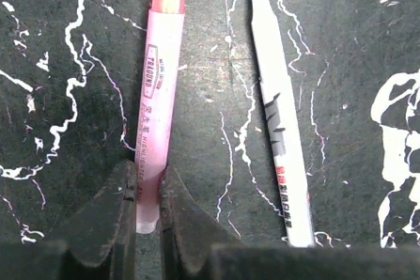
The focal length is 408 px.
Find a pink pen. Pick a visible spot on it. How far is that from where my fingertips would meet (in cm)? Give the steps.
Where the fingertips would meet: pixel (147, 173), depth ~ 14.9 cm
Pink pen: pixel (160, 84), depth ~ 13.2 cm
Ahead = object depth - fingertip depth = 13.2 - 14.9 = -1.7 cm
Right of the fingertips ~ 0.4 cm
Down from the fingertips ~ -3.1 cm
Total distance = sqrt(ahead**2 + right**2 + down**2) = sqrt((-1.7)**2 + 0.4**2 + (-3.1)**2) = 3.6 cm
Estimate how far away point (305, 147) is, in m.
0.155
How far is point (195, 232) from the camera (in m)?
0.085
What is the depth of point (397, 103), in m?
0.151
